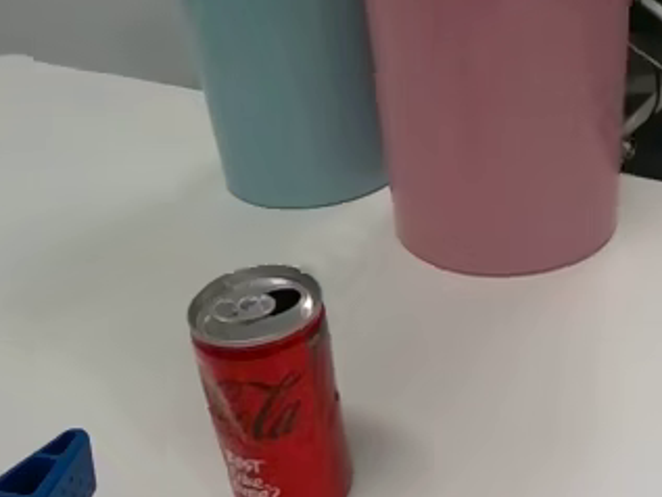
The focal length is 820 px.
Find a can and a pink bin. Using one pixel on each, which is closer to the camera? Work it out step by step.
Can: pixel (264, 358), depth: about 29.8 cm
Pink bin: pixel (500, 28), depth: about 42.4 cm
Depths: 29.8 < 42.4
Answer: can
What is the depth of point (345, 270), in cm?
52.5
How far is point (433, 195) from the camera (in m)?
0.49
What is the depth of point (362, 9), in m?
0.55
